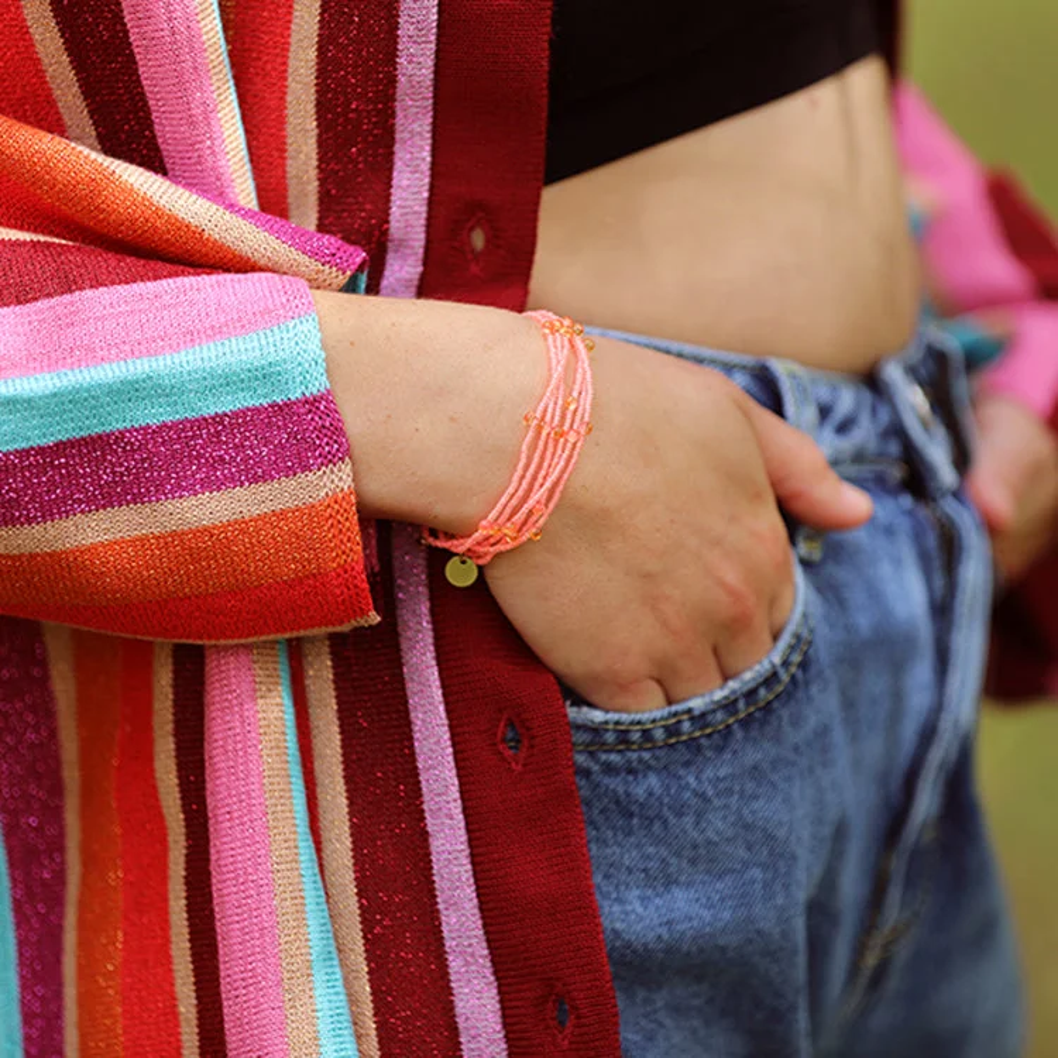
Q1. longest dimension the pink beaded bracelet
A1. 6.7 centimeters

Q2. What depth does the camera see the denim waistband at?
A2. 59.4 centimeters

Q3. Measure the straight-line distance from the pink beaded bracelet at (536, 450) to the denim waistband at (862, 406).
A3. 15.3 centimeters

